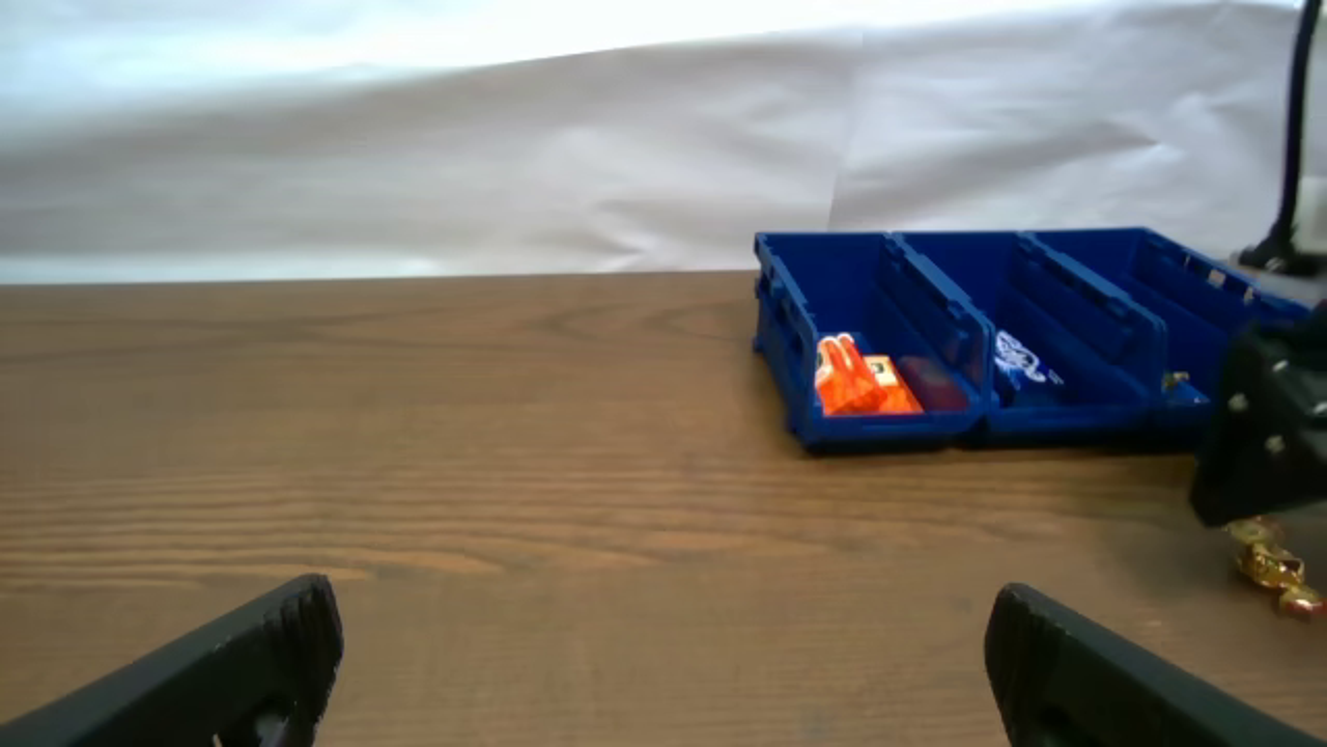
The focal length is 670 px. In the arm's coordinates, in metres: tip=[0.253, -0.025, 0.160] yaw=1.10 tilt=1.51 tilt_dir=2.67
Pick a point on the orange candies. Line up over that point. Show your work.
Orange candies: pixel (861, 384)
Where the gripper would land: below the picture
Offset right in the picture ≈ 0.110 m
Offset up in the picture ≈ 0.276 m
Picture right, in the arm's axes = (cos(yaw), sin(yaw)) = (cos(1.10), sin(1.10)) = (0.454, 0.891)
Picture up, in the arm's axes = (-sin(yaw), cos(yaw)) = (-0.891, 0.454)
Move = offset right × picture right + offset up × picture up = 0.110 × (0.454, 0.891) + 0.276 × (-0.891, 0.454) = (-0.196, 0.223) m
New position = tip + move = (0.253, -0.025) + (-0.196, 0.223) = (0.057, 0.198) m
Length of the move = √((-0.196)² + 0.223²) = 0.297 m
Lined up already (within 0.02 m)? 0.297 ≥ 0.02, so no
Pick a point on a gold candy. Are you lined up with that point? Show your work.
Gold candy: pixel (1269, 565)
Where the gripper would land: below the picture
Offset right in the picture ≈ 0.280 m
Offset up in the picture ≈ 0.174 m
Picture right, in the arm's axes = (cos(yaw), sin(yaw)) = (cos(1.10), sin(1.10)) = (0.454, 0.891)
Picture up, in the arm's axes = (-sin(yaw), cos(yaw)) = (-0.891, 0.454)
Move = offset right × picture right + offset up × picture up = 0.280 × (0.454, 0.891) + 0.174 × (-0.891, 0.454) = (-0.028, 0.328) m
New position = tip + move = (0.253, -0.025) + (-0.028, 0.328) = (0.225, 0.303) m
Length of the move = √((-0.028)² + 0.328²) = 0.329 m
Lined up (within 0.02 m)? 0.329 ≥ 0.02, so no
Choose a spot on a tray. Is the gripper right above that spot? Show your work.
Tray: pixel (778, 312)
Where the gripper would land: below the picture
Offset right in the picture ≈ 0.063 m
Offset up in the picture ≈ 0.319 m
Picture right, in the arm's axes = (cos(yaw), sin(yaw)) = (cos(1.10), sin(1.10)) = (0.454, 0.891)
Picture up, in the arm's axes = (-sin(yaw), cos(yaw)) = (-0.891, 0.454)
Move = offset right × picture right + offset up × picture up = 0.063 × (0.454, 0.891) + 0.319 × (-0.891, 0.454) = (-0.256, 0.201) m
New position = tip + move = (0.253, -0.025) + (-0.256, 0.201) = (-0.003, 0.176) m
Length of the move = √((-0.256)² + 0.201²) = 0.325 m
Lined up (within 0.02 m)? 0.325 ≥ 0.02, so no
